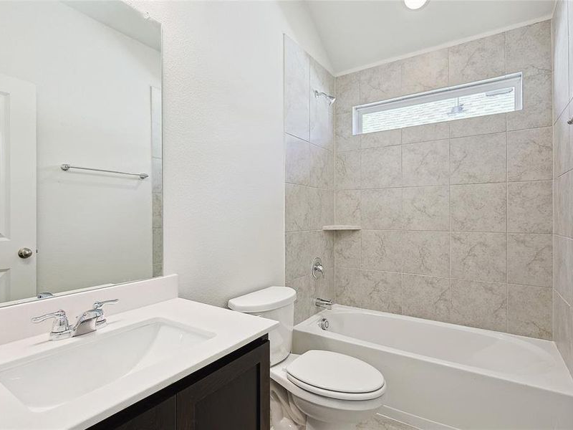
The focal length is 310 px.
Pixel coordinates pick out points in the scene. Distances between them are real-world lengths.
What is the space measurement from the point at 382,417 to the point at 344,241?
51.5 inches

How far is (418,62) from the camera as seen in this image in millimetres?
2425

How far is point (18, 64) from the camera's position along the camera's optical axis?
92cm

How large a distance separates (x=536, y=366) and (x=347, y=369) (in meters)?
1.18

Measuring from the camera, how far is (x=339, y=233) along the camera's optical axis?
275 cm

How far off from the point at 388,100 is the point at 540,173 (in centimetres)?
119

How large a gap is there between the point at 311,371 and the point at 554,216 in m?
1.77

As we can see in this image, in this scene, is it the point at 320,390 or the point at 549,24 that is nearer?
the point at 320,390

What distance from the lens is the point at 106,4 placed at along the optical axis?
1139 mm

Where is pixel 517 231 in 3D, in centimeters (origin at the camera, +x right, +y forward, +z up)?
(155, 207, -11)

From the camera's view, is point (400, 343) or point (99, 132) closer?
point (99, 132)

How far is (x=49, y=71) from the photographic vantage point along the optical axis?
0.98 meters

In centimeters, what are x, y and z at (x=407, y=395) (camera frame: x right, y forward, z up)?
(69, 177, -103)

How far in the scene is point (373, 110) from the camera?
268cm

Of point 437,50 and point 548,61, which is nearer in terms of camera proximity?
point 548,61

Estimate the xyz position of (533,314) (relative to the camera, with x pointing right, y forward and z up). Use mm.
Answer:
(1624, 2026, -656)

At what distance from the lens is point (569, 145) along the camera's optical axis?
5.11 feet

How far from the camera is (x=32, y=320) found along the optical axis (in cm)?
83

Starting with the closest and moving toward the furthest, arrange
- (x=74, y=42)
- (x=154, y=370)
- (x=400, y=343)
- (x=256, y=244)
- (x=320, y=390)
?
(x=154, y=370) < (x=74, y=42) < (x=320, y=390) < (x=256, y=244) < (x=400, y=343)

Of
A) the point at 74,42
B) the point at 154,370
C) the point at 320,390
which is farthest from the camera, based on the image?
the point at 320,390

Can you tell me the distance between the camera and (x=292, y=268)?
2142 millimetres

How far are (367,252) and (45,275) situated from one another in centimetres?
218

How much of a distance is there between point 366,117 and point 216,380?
247cm
